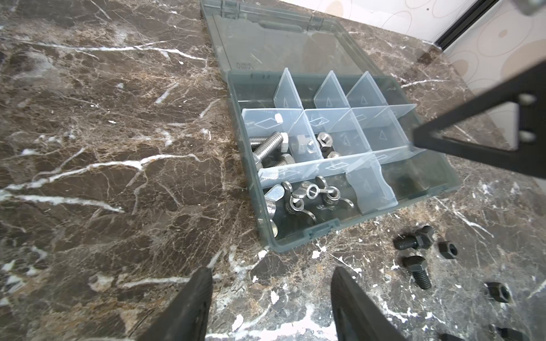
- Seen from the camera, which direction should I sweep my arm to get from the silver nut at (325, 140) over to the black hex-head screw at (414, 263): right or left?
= right
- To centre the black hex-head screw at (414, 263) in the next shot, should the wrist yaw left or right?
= right
